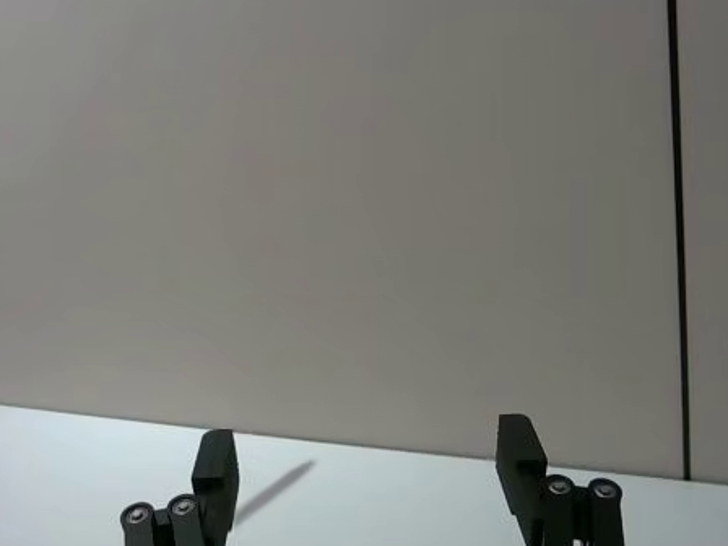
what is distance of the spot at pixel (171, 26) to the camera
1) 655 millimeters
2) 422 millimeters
2) 422 millimeters
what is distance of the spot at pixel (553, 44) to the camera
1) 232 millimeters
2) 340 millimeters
2) 340 millimeters
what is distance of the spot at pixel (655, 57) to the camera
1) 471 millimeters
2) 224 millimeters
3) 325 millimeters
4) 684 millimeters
3) 325 millimeters
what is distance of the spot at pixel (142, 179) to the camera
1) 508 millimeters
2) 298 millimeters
1) 508 millimeters
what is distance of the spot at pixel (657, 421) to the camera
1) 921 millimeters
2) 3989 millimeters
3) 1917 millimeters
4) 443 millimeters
4) 443 millimeters
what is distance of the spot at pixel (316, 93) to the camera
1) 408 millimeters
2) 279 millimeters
1) 408 millimeters
